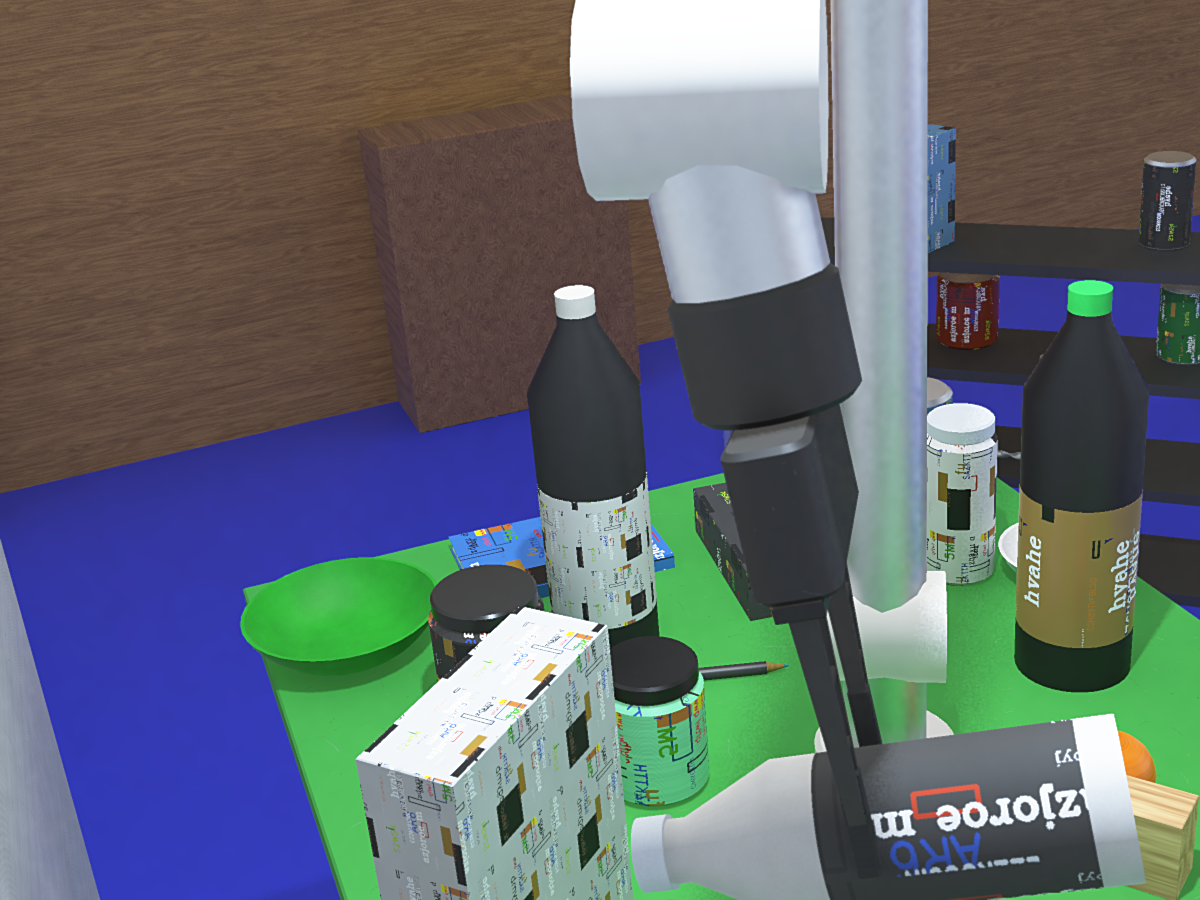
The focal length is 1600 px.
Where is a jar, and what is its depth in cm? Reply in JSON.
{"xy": [659, 720], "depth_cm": 109.8}
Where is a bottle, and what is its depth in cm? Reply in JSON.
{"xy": [923, 821], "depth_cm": 59.4}
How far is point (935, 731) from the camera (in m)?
1.130
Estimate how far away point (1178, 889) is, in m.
1.007
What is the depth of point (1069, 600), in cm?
118.6
